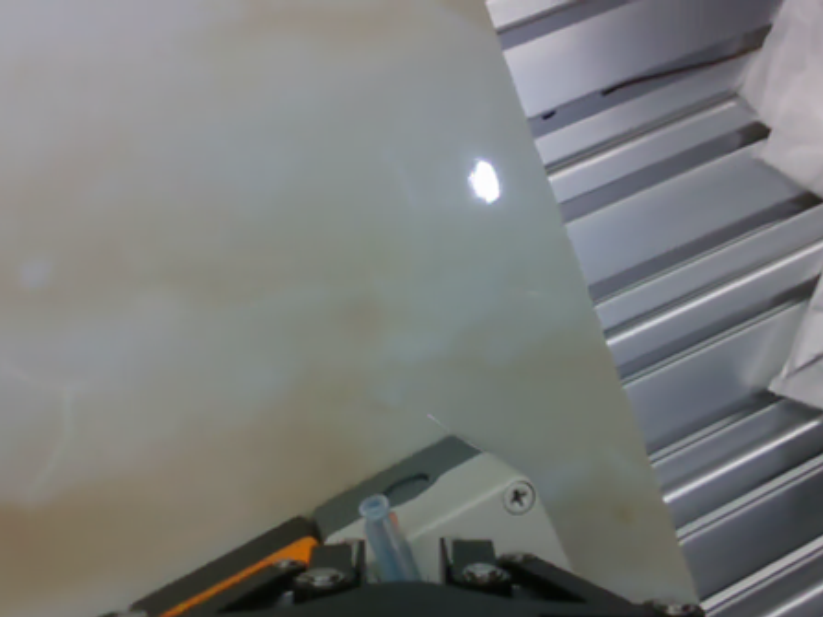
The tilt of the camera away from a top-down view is 14 deg.
